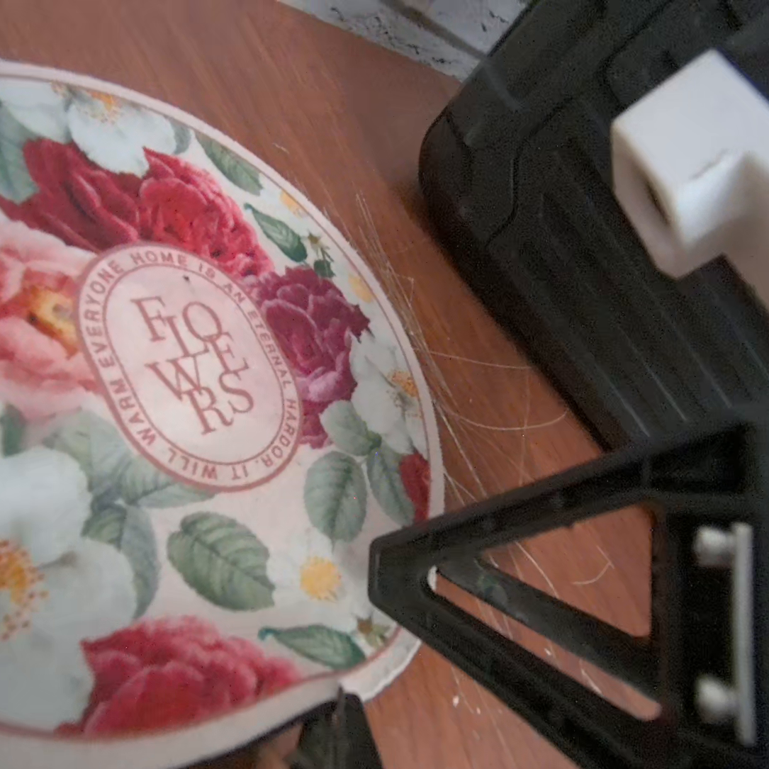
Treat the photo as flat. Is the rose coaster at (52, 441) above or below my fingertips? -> above
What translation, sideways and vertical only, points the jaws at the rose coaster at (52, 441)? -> left: 5.8 centimeters / up: 4.3 centimeters
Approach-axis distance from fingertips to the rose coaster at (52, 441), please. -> 2.4 centimeters
